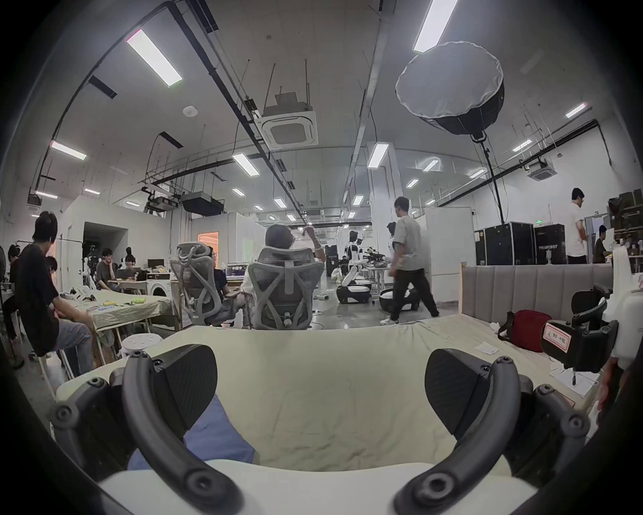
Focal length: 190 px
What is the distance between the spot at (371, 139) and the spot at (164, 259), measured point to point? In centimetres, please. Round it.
884cm
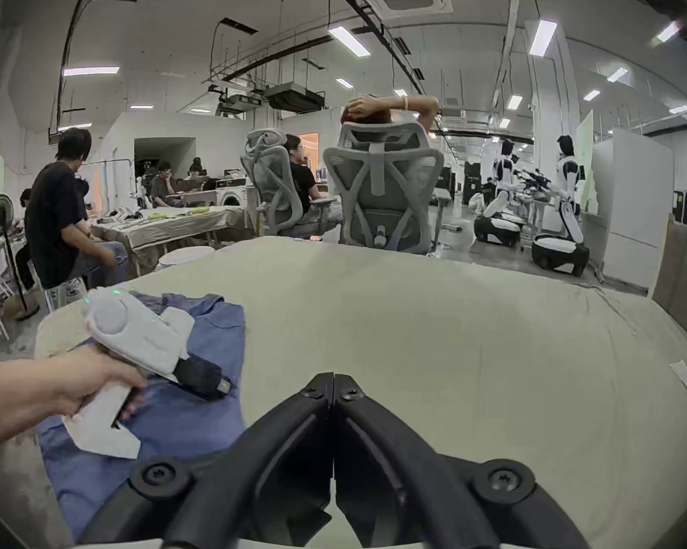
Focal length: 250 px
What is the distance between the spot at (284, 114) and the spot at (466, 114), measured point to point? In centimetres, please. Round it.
567cm
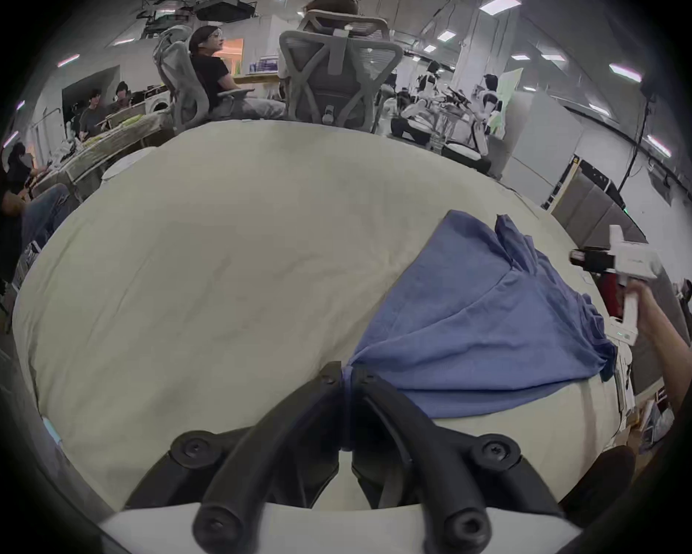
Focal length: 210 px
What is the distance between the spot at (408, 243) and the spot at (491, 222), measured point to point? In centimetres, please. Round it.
32cm
